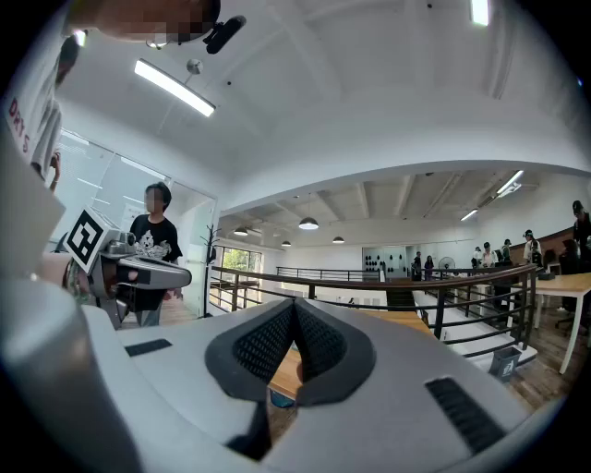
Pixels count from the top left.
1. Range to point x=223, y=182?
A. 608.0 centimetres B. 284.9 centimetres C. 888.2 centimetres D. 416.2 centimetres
B
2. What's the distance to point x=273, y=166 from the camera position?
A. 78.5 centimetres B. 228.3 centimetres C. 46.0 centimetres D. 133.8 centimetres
B
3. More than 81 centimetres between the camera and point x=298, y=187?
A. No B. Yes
B
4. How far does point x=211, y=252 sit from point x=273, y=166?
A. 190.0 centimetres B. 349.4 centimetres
A
